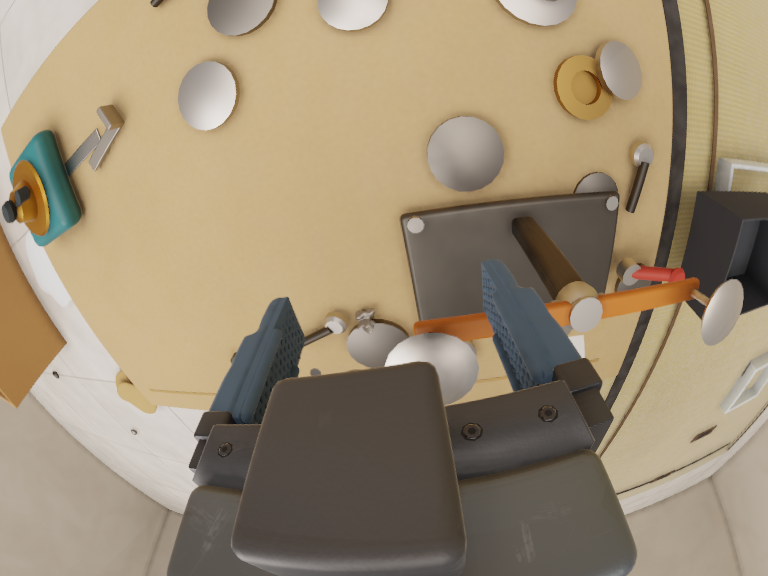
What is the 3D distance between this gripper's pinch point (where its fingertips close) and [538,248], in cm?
14.7

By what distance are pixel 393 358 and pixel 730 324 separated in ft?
0.750

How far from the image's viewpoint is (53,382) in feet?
2.782

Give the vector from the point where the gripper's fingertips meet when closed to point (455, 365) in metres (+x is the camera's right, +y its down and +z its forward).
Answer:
(0.033, 0.031, -0.007)

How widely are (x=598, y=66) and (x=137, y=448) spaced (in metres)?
1.803

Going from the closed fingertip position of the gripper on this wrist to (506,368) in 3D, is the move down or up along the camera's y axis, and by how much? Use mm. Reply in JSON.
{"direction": "down", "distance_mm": 25}

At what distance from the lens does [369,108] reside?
255 millimetres

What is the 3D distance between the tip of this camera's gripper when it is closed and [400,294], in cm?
21.0

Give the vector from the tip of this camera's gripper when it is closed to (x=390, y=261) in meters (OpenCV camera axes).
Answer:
(0.005, -0.036, 0.185)

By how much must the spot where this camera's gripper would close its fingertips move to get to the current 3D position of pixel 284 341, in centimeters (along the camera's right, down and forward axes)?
(-4.7, 1.7, -1.7)

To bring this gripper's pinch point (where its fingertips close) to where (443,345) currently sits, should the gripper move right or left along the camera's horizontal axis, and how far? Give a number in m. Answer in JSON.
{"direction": "right", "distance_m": 0.026}

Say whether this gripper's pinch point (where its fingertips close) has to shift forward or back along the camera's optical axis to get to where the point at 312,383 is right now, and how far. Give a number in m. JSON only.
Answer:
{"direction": "back", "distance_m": 0.103}

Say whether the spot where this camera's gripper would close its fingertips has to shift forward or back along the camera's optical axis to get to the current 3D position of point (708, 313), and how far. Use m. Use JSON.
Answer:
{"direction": "back", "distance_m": 0.034}

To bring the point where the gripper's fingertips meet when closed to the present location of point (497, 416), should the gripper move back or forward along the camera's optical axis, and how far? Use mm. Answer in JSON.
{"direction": "back", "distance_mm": 94}

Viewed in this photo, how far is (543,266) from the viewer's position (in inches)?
8.50

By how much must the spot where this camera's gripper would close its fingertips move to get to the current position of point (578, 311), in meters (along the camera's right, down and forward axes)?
(0.117, 0.007, 0.012)

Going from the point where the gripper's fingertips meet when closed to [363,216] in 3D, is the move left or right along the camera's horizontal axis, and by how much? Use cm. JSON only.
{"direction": "left", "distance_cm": 2.2}

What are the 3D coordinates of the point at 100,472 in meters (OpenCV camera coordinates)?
(-2.165, 1.409, 1.468)

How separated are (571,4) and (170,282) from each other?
0.567 meters

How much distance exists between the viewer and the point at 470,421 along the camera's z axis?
0.065 metres
